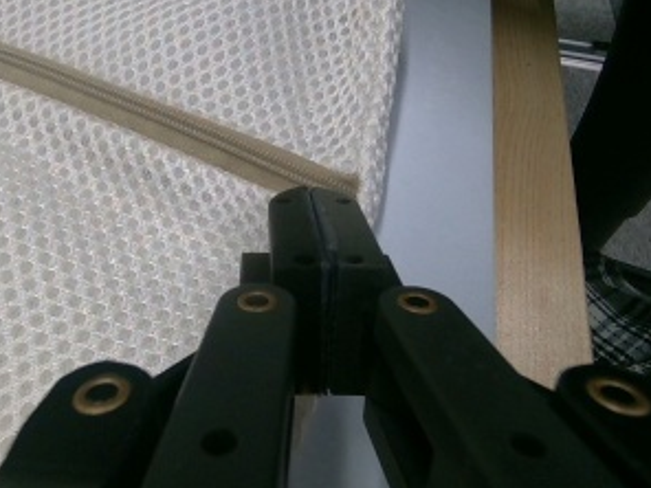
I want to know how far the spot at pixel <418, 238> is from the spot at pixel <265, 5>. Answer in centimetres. Approximately 8.5 centimetres
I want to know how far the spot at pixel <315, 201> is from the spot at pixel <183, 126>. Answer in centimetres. Approximately 4.3 centimetres
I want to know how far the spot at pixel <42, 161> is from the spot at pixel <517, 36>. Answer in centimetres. Approximately 16.9 centimetres
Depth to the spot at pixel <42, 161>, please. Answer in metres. Approximately 0.105 metres
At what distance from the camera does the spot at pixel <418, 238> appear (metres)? Approximately 0.119 metres
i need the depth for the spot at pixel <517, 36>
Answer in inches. Approximately 7.3 inches
